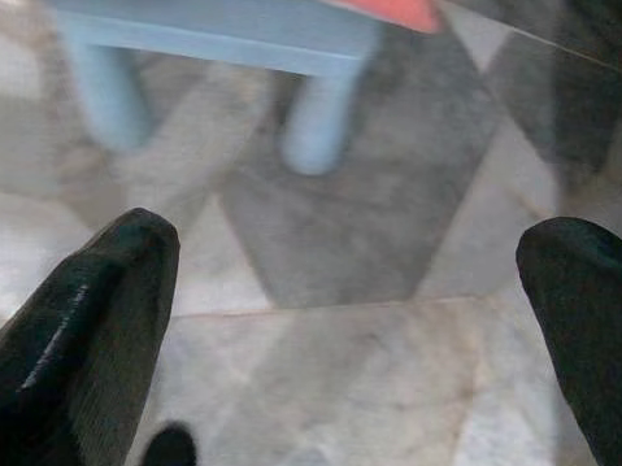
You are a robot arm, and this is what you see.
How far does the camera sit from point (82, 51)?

Approximately 49.1 cm.

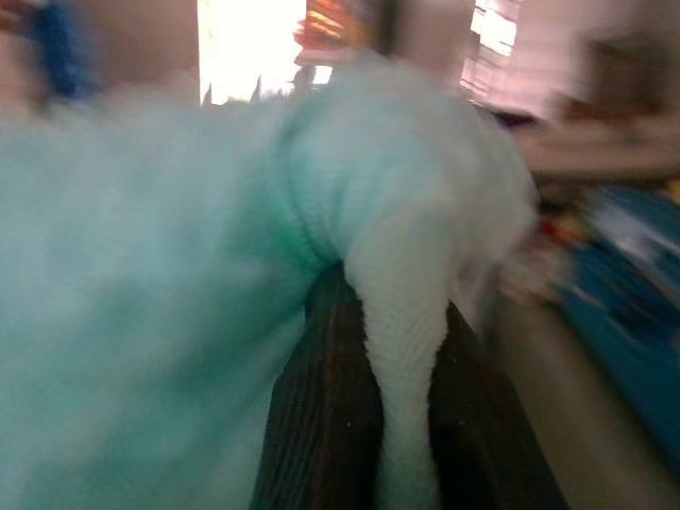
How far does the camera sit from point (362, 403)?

Approximately 5.9 cm.

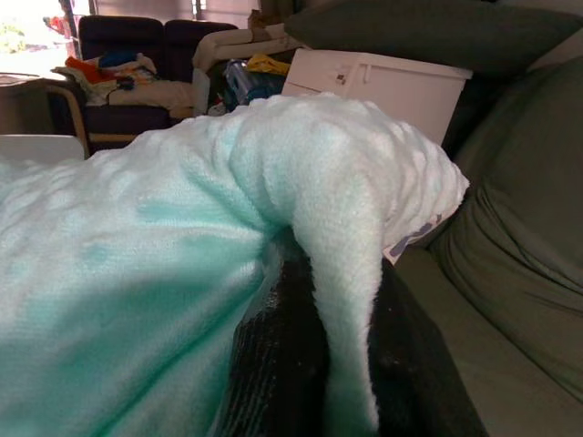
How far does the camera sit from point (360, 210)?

Approximately 6.4 cm.

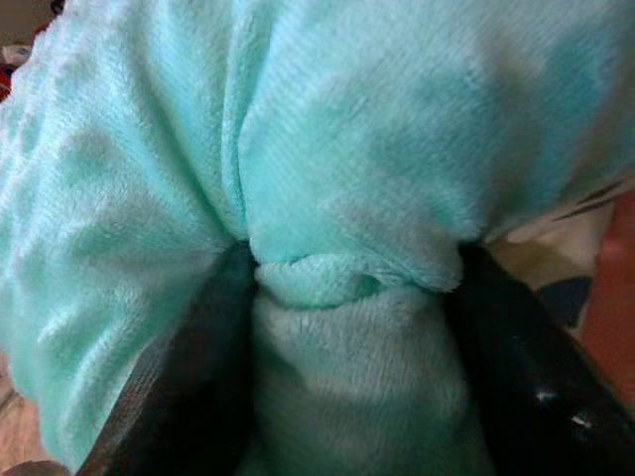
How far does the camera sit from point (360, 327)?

Approximately 6.7 cm.

